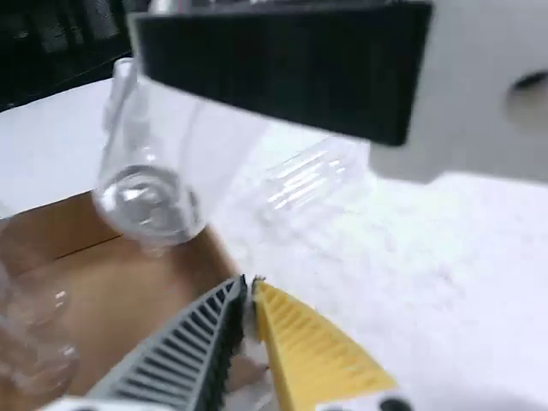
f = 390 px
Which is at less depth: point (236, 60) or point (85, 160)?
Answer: Point (236, 60).
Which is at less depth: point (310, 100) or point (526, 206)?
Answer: Point (310, 100).
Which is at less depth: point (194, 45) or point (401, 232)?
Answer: Point (194, 45).
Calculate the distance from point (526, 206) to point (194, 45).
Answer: 0.322 m.
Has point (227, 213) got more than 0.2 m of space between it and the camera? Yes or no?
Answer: Yes.
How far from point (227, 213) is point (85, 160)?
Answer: 0.167 m.
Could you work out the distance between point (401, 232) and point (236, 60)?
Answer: 0.251 m.
